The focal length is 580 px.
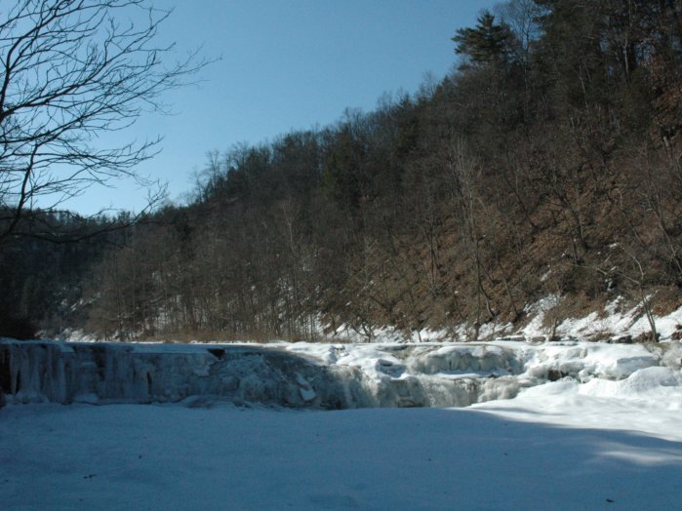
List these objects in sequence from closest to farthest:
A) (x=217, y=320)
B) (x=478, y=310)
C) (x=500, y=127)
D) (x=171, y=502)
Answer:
1. (x=171, y=502)
2. (x=478, y=310)
3. (x=500, y=127)
4. (x=217, y=320)

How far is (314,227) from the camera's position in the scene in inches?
1823

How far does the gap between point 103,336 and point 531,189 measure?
128 ft

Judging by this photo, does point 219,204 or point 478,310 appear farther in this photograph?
point 219,204

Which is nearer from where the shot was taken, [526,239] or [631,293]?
[631,293]

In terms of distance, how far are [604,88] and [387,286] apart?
53.5 ft

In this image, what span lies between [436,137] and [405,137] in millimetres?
6906

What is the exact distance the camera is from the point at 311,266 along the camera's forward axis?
36257 millimetres

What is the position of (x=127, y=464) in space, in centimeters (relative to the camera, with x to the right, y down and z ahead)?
(-251, 246, 686)

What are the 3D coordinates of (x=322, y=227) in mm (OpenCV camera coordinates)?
(-1443, -2178, 45346)

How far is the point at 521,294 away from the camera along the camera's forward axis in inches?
1025

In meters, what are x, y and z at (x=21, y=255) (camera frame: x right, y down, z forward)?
(-8.37, 0.01, 15.34)

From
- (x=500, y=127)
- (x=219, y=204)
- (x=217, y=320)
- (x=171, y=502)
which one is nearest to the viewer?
(x=171, y=502)

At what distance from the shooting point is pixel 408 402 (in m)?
13.8

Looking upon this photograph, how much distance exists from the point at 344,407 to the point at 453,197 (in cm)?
2432

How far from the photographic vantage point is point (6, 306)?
23.4 metres

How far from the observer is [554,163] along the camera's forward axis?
30.1 metres

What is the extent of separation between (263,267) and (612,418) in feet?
111

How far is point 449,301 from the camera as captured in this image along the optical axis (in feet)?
96.5

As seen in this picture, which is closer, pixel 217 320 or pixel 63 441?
pixel 63 441

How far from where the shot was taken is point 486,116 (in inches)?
1498

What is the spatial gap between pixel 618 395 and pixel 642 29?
25.7 metres

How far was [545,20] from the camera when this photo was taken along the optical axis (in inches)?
1500
